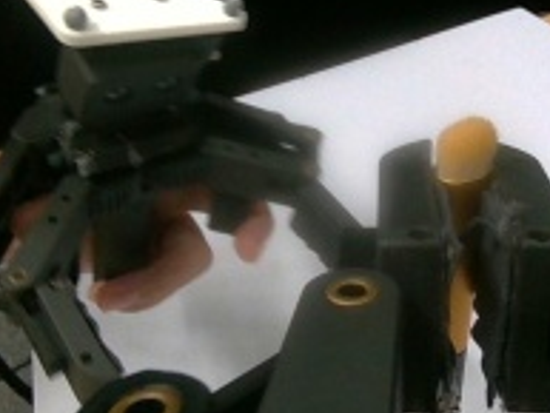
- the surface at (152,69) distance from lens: 8.9 inches.
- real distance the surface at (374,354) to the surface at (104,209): 7.4 inches.
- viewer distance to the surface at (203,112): 10.4 inches.
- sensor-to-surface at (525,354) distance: 3.0 inches.
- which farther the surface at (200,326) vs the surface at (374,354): The surface at (200,326).
